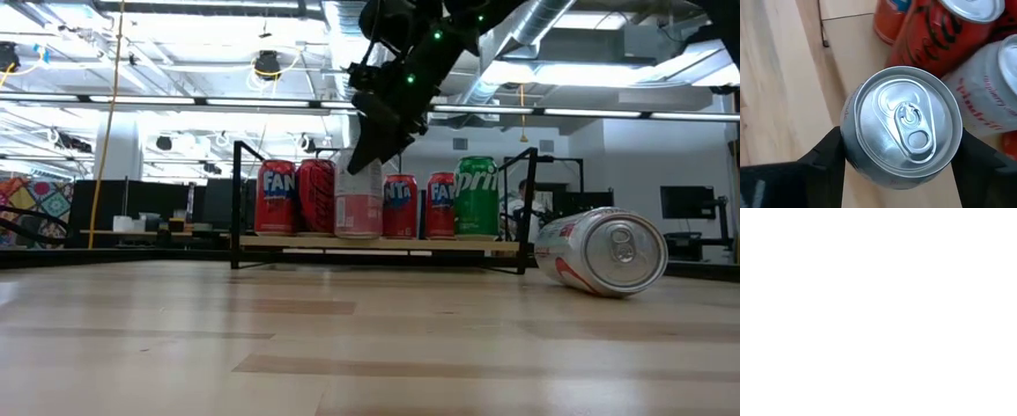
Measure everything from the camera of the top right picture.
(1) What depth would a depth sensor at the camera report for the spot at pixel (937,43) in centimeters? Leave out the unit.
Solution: 13.3
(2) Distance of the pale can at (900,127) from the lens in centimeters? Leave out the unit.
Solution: 8.3
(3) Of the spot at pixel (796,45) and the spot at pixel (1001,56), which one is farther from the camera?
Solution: spot at pixel (796,45)
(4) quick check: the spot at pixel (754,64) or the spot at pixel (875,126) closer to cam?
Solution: spot at pixel (875,126)
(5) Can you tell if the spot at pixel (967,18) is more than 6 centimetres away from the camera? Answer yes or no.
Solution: Yes
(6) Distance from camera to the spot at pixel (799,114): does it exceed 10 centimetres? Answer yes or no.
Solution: Yes
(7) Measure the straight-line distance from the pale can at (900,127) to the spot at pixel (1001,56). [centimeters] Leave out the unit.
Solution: 8.2
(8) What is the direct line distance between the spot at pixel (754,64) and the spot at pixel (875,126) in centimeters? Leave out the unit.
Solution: 24.3
